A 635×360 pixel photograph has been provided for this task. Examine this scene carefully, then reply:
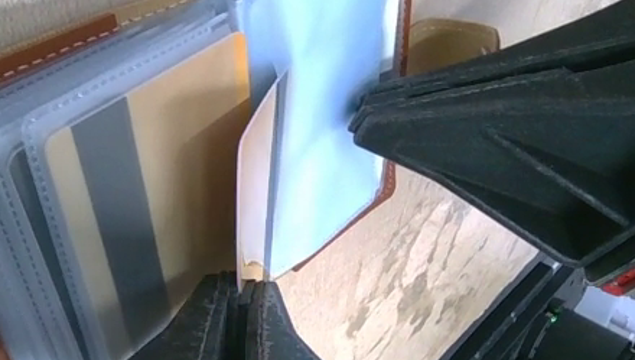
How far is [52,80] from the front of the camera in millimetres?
109

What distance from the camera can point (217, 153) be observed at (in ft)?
0.464

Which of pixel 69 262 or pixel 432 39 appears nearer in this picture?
pixel 69 262

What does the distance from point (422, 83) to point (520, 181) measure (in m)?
0.043

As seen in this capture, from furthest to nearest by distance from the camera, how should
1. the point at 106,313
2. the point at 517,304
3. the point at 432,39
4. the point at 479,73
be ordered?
1. the point at 517,304
2. the point at 432,39
3. the point at 479,73
4. the point at 106,313

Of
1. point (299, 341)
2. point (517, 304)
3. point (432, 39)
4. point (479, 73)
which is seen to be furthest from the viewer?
point (517, 304)

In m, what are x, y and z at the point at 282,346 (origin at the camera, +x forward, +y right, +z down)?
(0.098, -0.006, 0.026)

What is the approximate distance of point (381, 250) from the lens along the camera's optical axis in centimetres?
26.5

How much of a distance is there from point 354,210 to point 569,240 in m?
0.071

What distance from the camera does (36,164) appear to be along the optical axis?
10.1cm

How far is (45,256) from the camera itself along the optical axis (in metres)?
0.111

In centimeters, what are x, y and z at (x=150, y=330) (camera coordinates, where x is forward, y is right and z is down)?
(14.1, -3.9, 3.5)

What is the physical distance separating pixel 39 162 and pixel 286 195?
3.49 inches

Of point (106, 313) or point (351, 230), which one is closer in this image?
point (106, 313)

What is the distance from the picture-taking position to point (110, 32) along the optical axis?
0.124m

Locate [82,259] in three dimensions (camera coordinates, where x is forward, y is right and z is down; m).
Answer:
(0.116, -0.045, 0.015)

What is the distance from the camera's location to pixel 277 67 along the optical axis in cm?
16.0

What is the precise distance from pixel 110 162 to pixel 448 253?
23.9 cm

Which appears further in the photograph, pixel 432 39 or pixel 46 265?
pixel 432 39

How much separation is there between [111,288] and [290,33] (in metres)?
0.077

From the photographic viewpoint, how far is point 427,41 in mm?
218

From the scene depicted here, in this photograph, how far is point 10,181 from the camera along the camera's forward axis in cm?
10.0

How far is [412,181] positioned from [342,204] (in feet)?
0.187
